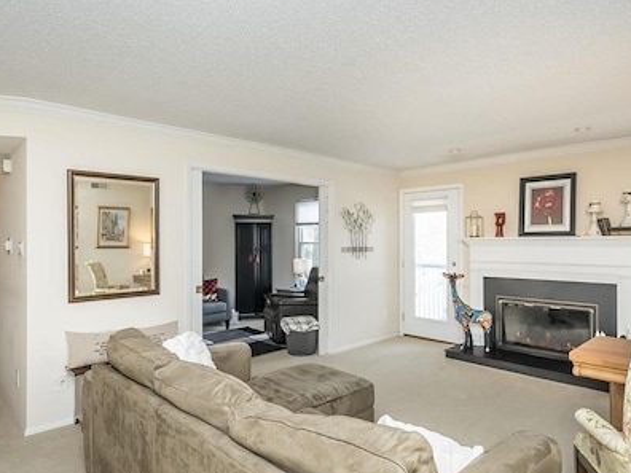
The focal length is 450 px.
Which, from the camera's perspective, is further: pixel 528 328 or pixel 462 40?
pixel 528 328

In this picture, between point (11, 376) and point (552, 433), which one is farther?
point (11, 376)

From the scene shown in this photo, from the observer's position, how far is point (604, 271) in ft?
14.3

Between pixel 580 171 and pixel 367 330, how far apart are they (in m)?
3.16

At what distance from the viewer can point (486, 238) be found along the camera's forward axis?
5224 mm

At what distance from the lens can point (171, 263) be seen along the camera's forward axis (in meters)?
4.07

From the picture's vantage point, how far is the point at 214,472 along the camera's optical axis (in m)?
1.37

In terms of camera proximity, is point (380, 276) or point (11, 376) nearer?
point (11, 376)

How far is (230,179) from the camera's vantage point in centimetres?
761

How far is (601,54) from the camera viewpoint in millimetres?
2335

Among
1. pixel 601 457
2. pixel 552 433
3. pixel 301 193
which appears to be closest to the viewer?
pixel 601 457

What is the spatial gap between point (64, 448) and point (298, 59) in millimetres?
2909

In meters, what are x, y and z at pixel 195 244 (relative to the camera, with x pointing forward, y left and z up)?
(4.20, 1.10, -0.07)

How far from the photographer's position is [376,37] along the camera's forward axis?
7.20ft

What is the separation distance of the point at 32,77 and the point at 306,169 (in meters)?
2.85

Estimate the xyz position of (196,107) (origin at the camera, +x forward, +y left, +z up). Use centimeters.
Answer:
(342, 88, 97)

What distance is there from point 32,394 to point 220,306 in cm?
363

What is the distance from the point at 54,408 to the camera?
342cm

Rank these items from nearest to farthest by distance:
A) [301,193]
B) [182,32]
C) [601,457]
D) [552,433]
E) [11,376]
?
[601,457], [182,32], [552,433], [11,376], [301,193]

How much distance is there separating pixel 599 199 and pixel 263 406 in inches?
174

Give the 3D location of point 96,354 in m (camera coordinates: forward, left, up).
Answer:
(3.48, 1.64, -0.89)

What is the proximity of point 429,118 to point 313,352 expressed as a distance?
3.12 m

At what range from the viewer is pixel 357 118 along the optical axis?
3.63 meters
